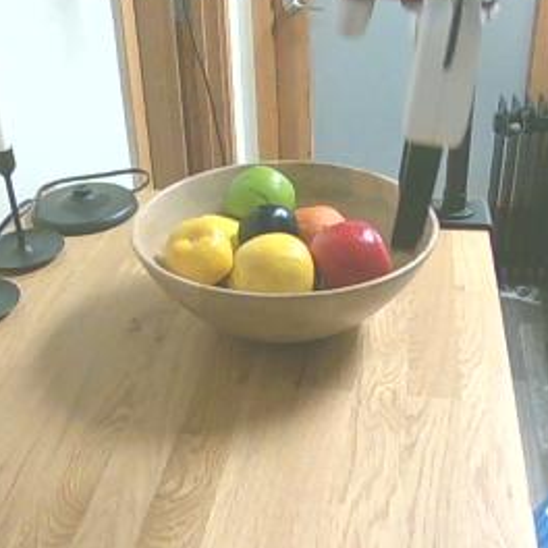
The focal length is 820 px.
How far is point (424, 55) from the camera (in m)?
0.468
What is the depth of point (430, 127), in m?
0.487
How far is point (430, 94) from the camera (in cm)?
47.5
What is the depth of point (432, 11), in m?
0.463
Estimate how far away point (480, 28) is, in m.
0.458
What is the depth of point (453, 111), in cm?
47.7
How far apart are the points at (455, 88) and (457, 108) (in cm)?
1.2
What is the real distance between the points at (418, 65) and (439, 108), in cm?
2.8
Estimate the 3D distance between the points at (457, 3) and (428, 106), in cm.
6.1
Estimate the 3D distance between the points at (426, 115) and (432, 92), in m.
0.014
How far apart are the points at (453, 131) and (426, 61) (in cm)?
4.7
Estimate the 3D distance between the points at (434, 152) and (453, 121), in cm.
5.6
